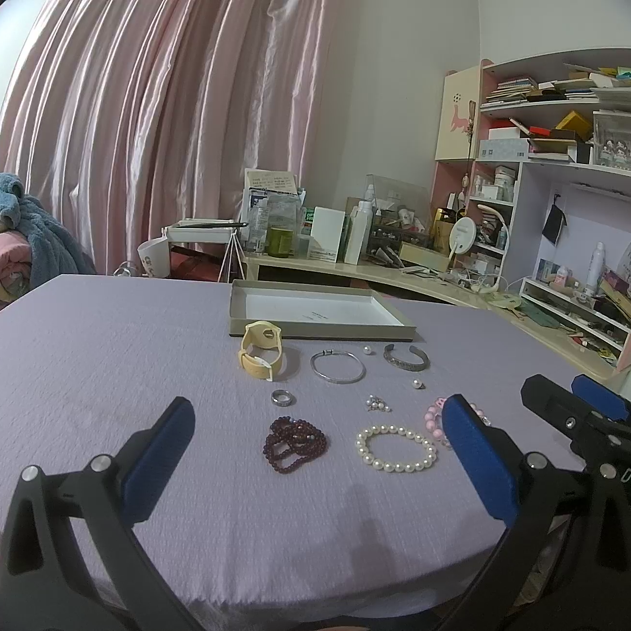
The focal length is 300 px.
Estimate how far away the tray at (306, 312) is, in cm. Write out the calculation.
Actual size ≈ 30.9 cm
Edge pixels: (230, 307), (404, 316)
Size in the image = sqrt((404 - 230)^2 + (316 - 307)^2) = 174 px
Distance = focal length * actual size / size in the image = 300 * 30.9 / 174 = 53.3 cm
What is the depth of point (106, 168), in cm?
88.6
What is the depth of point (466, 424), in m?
0.090
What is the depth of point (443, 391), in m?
0.354
